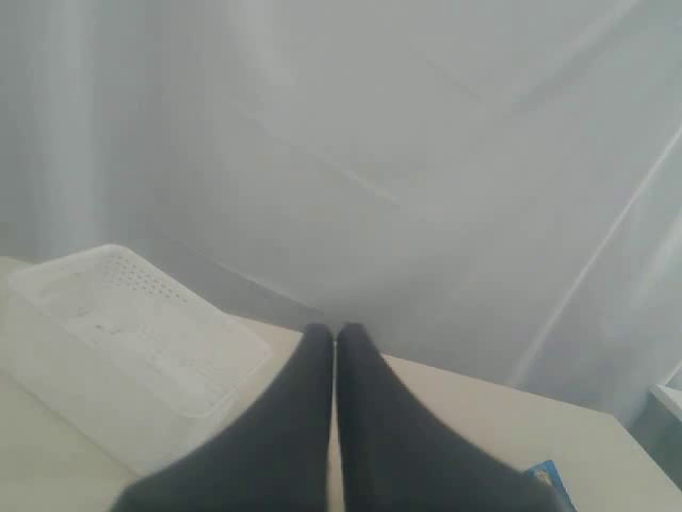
[request] Now find how far the white basket located at (128,330) is from the pale curtain located at (427,161). (in inches) Round it.
[reply] ~25 inches
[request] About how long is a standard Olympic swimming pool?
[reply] 50 metres
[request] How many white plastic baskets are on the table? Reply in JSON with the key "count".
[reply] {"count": 1}
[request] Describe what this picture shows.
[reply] A white plastic basket sits on a pale tabletop in front of a whitish, sheet-like backdrop, with dark gripper fingers in the foreground and a small blue-edged item partly hidden at the lower right.
